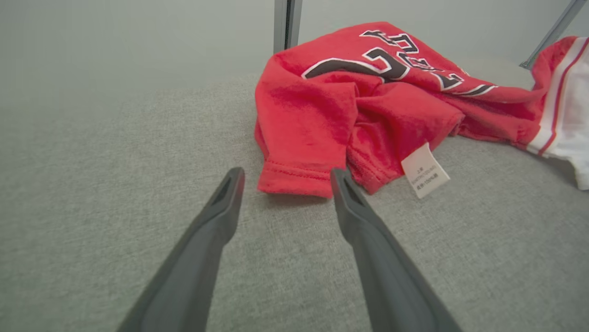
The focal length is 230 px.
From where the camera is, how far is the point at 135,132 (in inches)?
7.70

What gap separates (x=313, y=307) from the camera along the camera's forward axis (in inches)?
4.35

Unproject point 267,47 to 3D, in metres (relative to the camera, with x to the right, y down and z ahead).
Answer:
(-0.066, -0.277, 0.555)

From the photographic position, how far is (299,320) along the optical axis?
10.7cm

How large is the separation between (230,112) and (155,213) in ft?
0.382

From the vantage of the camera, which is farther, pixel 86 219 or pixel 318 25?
pixel 318 25

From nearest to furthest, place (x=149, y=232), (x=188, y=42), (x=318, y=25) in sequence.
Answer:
(x=149, y=232)
(x=188, y=42)
(x=318, y=25)

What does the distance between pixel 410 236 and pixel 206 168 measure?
0.478ft

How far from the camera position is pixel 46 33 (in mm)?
402

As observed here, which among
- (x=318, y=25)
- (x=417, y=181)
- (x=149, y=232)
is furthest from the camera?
(x=318, y=25)

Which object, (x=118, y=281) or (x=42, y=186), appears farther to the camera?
(x=42, y=186)

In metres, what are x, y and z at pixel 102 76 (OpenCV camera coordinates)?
(-0.426, -0.184, 0.487)

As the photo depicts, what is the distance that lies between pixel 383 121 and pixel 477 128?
0.372 feet

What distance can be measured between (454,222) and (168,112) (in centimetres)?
25.9

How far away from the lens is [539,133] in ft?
0.631

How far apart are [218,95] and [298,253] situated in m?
0.190

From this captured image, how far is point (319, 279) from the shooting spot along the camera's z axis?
0.119 meters

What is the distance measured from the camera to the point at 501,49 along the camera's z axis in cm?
75.4

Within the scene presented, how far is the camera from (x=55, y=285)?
4.23 inches

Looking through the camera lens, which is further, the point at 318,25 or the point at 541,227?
the point at 318,25

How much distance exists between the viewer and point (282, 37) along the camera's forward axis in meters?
0.552

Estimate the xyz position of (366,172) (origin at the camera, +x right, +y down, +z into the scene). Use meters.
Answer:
(0.050, 0.009, 0.154)
